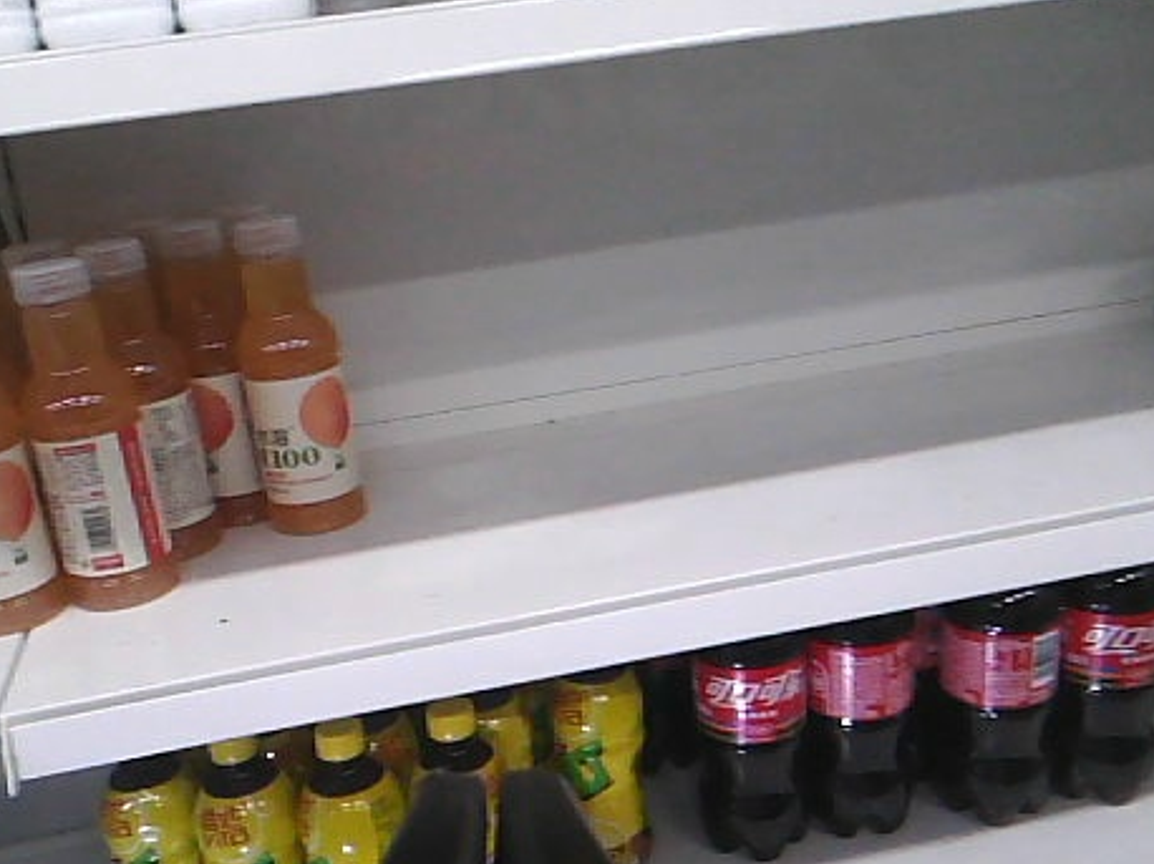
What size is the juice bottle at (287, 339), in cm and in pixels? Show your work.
True span ≈ 19.4 cm
Edge pixels: (267, 218), (319, 529)
Apparent span = √((319 − 267)² + (529 − 218)²) = 315 px
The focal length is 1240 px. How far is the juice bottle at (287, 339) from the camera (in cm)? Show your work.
Distance = focal length × true span ÷ apparent span = 1240 × 19.4 ÷ 315 = 76.4 cm
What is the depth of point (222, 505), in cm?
82.4
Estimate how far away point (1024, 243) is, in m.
0.991
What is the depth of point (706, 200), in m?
0.938
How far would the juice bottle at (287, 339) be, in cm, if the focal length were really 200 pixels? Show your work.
Distance = focal length × true span ÷ apparent span = 200 × 19.4 ÷ 315 = 12.3 cm
